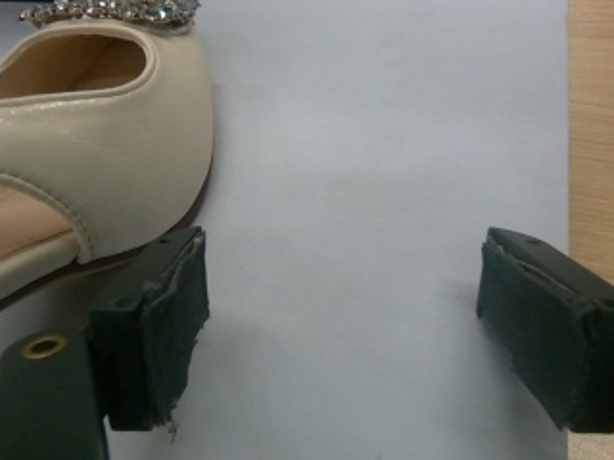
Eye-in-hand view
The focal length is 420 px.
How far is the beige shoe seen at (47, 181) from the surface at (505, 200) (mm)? Roughly 121 millimetres.
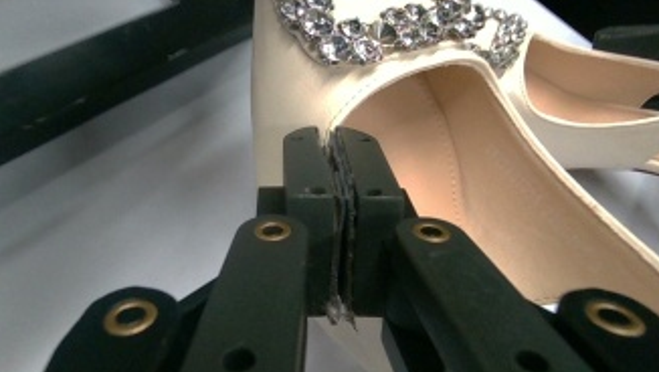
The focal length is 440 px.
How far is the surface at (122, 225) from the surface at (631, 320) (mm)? Roughly 153 millimetres.
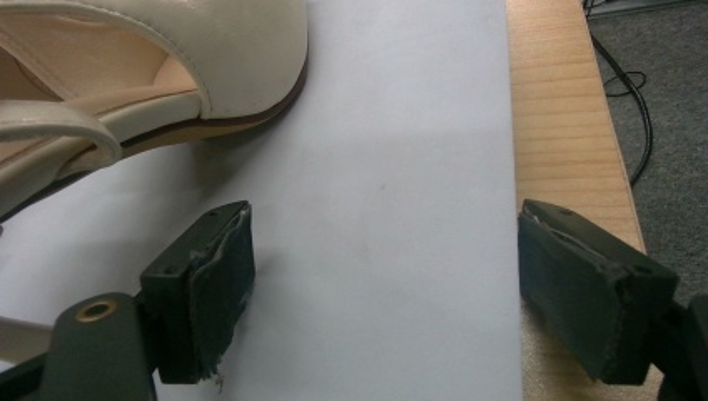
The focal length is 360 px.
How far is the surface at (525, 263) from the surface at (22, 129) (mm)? Roughly 99 millimetres.
